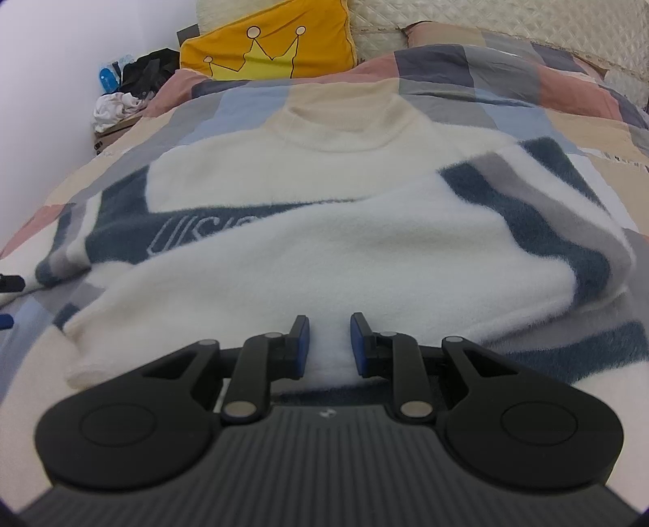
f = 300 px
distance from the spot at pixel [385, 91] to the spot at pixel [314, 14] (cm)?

43.2 cm

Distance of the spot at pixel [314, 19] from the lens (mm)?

691 mm

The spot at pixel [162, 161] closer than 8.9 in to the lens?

No

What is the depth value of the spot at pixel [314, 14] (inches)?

26.9 in

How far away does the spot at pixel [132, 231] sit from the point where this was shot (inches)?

10.3 in

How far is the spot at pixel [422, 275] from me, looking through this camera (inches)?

6.3 in

